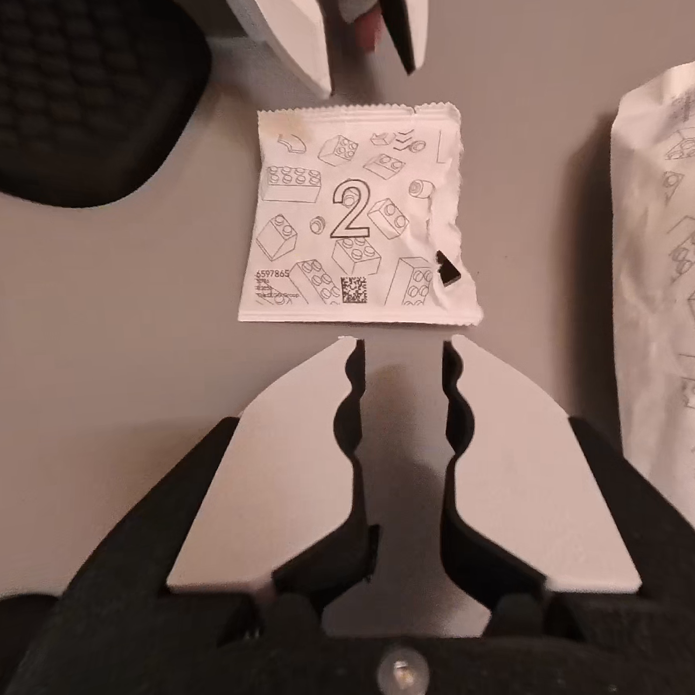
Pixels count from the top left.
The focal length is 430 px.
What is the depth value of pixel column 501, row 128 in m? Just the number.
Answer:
0.206
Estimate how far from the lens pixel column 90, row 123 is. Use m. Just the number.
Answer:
0.230
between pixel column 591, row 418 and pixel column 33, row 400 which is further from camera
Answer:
pixel column 33, row 400
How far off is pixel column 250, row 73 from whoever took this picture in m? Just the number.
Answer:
0.246
